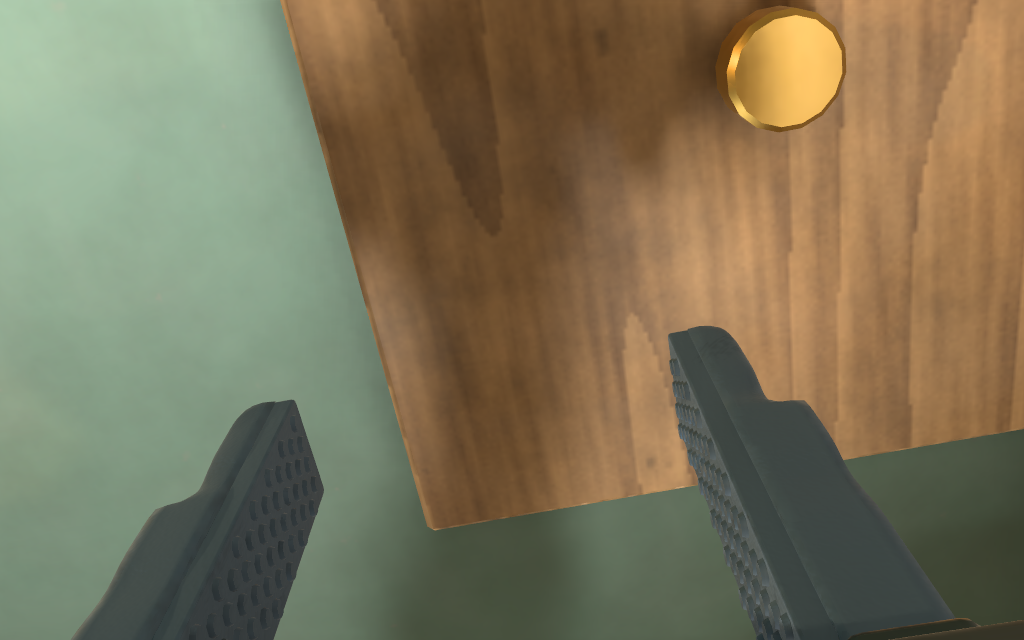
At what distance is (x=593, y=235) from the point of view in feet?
0.767

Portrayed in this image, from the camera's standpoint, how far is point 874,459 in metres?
0.334

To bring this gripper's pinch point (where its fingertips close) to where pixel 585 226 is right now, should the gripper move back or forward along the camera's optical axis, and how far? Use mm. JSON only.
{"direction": "forward", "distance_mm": 81}

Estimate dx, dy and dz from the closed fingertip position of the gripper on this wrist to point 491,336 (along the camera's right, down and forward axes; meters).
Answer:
(-0.002, -0.012, 0.093)

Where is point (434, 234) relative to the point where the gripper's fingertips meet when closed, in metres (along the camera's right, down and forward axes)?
(-0.017, -0.040, 0.081)

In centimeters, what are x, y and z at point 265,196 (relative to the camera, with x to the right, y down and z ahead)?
(-8.4, -4.2, 28.9)

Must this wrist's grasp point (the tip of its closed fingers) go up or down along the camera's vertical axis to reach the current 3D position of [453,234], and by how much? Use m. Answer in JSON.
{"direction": "up", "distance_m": 0.040}

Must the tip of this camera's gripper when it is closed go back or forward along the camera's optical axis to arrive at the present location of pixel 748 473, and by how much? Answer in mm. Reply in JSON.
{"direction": "back", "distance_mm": 47}

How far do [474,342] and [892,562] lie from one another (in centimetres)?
16.8

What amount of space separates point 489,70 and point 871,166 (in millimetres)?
105

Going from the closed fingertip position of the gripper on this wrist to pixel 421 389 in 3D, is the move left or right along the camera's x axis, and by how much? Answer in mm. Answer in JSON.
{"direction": "left", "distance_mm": 23}

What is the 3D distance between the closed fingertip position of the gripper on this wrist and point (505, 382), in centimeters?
9.9

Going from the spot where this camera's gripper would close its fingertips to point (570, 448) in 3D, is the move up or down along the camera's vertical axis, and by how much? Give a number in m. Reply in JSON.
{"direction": "down", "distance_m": 0.022}

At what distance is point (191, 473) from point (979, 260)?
0.925ft

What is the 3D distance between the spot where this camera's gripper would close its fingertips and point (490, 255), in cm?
9.1

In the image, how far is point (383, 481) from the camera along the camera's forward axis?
0.333m

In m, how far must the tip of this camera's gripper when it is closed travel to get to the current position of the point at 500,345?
0.095

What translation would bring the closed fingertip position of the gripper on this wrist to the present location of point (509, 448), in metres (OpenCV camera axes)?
(0.003, 0.022, 0.108)

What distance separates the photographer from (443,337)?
245mm

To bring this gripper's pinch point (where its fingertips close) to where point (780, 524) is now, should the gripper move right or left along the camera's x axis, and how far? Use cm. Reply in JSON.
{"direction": "right", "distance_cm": 3.4}
